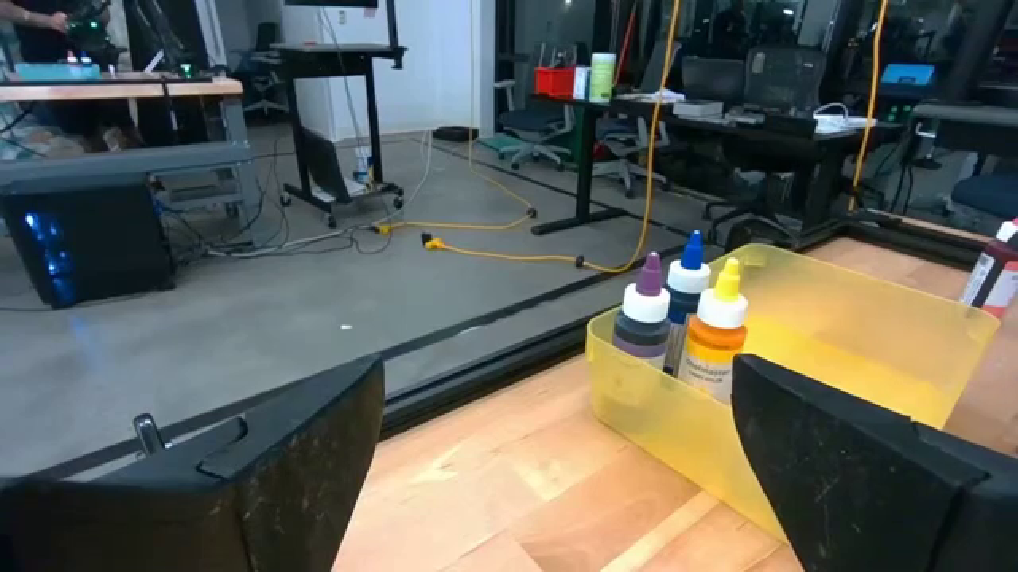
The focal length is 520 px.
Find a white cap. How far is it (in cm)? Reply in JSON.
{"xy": [644, 309], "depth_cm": 30.9}
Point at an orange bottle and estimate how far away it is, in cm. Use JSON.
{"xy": [716, 336], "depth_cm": 30.1}
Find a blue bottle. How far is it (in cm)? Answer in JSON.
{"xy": [687, 285], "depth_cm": 34.3}
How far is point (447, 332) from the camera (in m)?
1.96
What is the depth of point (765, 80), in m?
2.91
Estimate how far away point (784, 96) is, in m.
2.81
